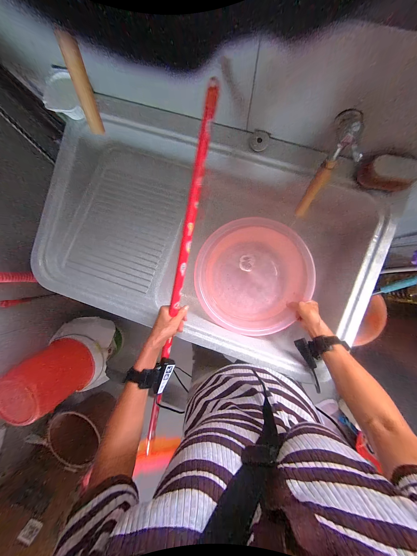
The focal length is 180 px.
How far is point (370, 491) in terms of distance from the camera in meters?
0.15

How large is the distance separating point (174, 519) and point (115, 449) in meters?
0.20

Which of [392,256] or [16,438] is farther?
[16,438]

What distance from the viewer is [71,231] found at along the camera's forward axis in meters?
0.54

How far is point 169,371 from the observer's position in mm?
392

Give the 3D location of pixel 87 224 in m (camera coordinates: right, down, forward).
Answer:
(-0.383, -0.168, 0.554)

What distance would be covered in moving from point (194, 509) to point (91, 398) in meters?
1.40

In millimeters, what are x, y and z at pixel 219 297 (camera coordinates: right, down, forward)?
(40, 72, 643)

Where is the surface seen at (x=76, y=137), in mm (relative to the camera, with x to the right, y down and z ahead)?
(-373, -398, 497)

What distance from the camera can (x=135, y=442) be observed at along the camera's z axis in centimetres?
31.0

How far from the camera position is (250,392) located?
34.2 cm

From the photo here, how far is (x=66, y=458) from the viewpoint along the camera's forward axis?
3.453 feet

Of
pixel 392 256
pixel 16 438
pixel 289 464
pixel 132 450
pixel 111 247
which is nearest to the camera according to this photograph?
pixel 289 464

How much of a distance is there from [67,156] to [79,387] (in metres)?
1.14

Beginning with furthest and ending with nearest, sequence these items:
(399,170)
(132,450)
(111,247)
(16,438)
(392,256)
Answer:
1. (16,438)
2. (392,256)
3. (111,247)
4. (399,170)
5. (132,450)

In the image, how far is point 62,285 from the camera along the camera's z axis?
51.4 cm

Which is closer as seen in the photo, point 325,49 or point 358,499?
point 358,499

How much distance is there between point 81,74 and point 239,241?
49.3cm

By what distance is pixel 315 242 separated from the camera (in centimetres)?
57.4

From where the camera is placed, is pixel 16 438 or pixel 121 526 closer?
pixel 121 526

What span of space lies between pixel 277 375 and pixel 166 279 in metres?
0.39

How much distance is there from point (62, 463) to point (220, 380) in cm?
141.8

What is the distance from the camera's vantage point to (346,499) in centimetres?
14.5
